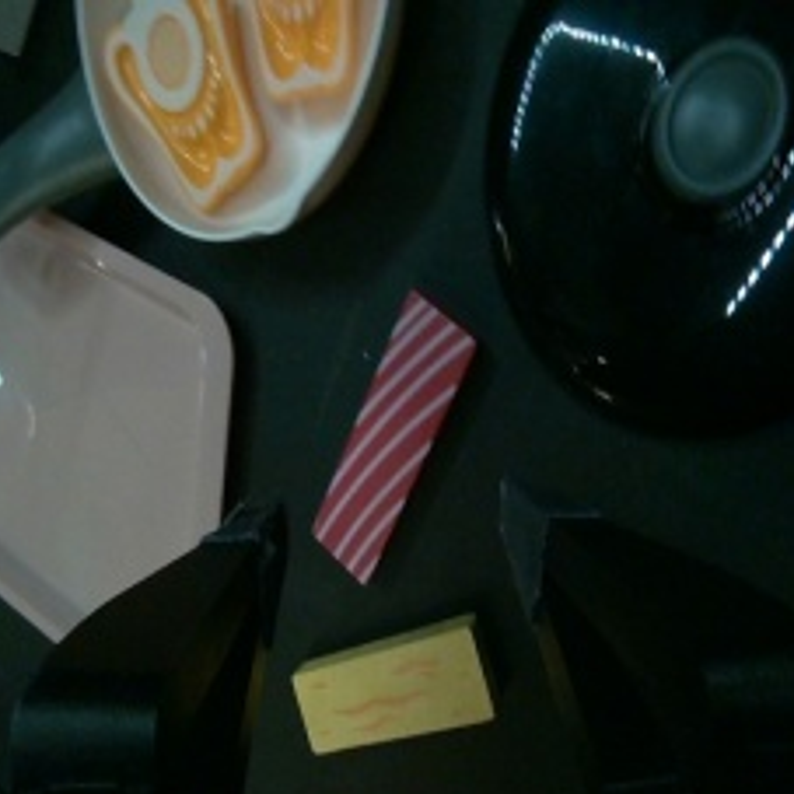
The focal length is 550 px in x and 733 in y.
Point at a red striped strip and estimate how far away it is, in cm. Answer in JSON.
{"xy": [397, 428], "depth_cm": 17.4}
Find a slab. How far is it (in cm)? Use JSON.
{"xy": [57, 421], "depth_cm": 25.7}
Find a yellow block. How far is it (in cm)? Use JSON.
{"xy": [397, 687], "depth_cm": 18.5}
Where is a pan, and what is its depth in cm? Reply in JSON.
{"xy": [232, 89], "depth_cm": 17.0}
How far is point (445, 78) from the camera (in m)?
0.165
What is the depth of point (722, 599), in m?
0.081
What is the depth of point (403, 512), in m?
0.186
